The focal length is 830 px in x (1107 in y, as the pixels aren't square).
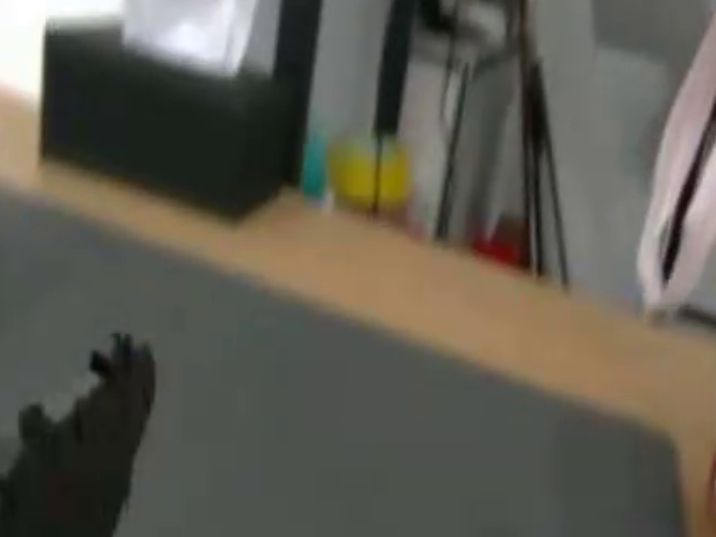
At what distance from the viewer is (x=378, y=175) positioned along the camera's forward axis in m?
1.104

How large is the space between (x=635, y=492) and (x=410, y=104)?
1451 millimetres

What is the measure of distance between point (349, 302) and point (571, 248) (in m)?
2.524

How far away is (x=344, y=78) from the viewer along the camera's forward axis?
1395 mm

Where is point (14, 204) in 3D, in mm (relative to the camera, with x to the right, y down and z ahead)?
(-279, -37, 699)

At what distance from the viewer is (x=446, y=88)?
1.878 meters

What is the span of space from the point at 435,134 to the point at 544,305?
3.858ft

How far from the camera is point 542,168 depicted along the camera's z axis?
279.9 cm

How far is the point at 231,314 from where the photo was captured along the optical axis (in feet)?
1.976

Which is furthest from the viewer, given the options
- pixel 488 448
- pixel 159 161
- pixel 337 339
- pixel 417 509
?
pixel 159 161

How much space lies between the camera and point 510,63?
268.0 cm

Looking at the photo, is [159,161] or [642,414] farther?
[159,161]

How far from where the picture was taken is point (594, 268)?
303.9 cm

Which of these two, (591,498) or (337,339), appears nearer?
(591,498)

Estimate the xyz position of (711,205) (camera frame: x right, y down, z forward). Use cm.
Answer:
(14.3, -1.9, 32.3)

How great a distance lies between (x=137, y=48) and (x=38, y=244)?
0.207 metres

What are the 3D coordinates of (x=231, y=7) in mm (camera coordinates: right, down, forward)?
(-116, -179, 794)

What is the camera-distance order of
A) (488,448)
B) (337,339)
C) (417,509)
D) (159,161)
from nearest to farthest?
1. (417,509)
2. (488,448)
3. (337,339)
4. (159,161)

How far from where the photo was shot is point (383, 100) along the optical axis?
157.3 centimetres

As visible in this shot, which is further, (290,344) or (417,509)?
(290,344)

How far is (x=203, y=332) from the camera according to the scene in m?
0.573

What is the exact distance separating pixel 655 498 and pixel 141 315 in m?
0.356

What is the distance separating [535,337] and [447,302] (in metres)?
0.080
